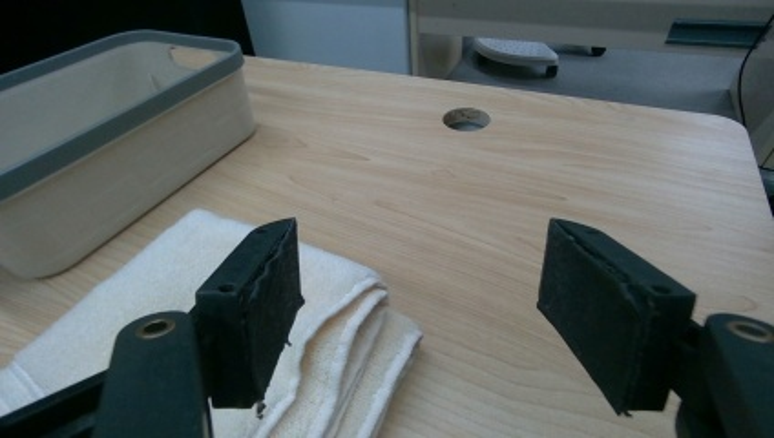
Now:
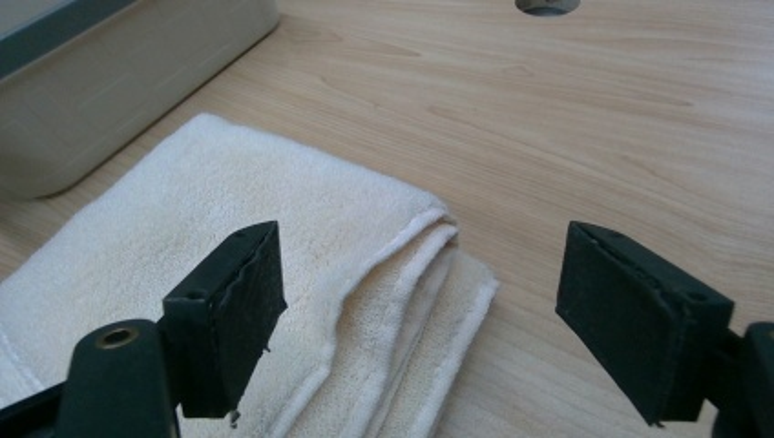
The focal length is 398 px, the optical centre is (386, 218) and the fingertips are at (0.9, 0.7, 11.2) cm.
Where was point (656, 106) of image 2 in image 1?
[542, 200]
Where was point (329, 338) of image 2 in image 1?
[295, 373]
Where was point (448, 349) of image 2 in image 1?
[382, 380]
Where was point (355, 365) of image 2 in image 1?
[313, 394]
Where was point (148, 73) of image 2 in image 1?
[147, 174]
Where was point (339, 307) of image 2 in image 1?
[302, 349]
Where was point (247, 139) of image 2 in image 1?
[234, 229]
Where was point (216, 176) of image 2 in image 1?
[210, 257]
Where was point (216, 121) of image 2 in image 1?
[208, 215]
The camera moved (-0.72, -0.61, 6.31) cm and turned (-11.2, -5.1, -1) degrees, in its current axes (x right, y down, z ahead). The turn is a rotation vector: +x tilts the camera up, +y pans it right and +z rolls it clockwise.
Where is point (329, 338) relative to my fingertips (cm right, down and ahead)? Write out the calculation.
Match in image 1: (295, 373)
Lens distortion: small
Without the rotation = (295, 373) rotated by (11.2, 5.1, 1) degrees = (334, 286)
Parallax in y = 286 - 338 = -52 px
Pixels from centre = 286 - 218 = 68 px
Depth = (focal length · move down - pixels from centre · move ahead) / parallax = (398 · (-0.61) - 68 · 6.31) / (-52) = (-242.78 - 429.08) / (-52) = -671.86 / (-52) = 12.9 cm
Right of the camera = (x - centre x) · depth / focal length = (329 - 386) · 12.9 / 398 = -1.8 cm
Down from the camera = (y - centre y) · depth / focal length = (338 - 218) · 12.9 / 398 = 3.9 cm
Offset = (right, down, depth) - fingertips = (-1.8, 3.9, 12.9) - (0.9, 0.7, 11.2) = (-2.7, 3.2, 1.7) cm
Between the fingers? no
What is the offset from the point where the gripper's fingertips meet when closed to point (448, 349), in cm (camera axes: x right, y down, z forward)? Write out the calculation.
Match in image 1: (382, 380)
Lens distortion: small
Without the rotation = (382, 380) rotated by (11.2, 5.1, 1) degrees = (415, 295)
Parallax in y = 295 - 349 = -54 px
Pixels from centre = 295 - 218 = 77 px
Depth = (focal length · move down - pixels from centre · move ahead) / parallax = (398 · (-0.61) - 77 · 6.31) / (-54) = (-242.78 - 485.87) / (-54) = -728.65 / (-54) = 13.5 cm
Right of the camera = (x - centre x) · depth / focal length = (448 - 386) · 13.5 / 398 = 2.1 cm
Down from the camera = (y - centre y) · depth / focal length = (349 - 218) · 13.5 / 398 = 4.4 cm
Offset = (right, down, depth) - fingertips = (2.1, 4.4, 13.5) - (0.9, 0.7, 11.2) = (1.2, 3.7, 2.3) cm
Between the fingers? no
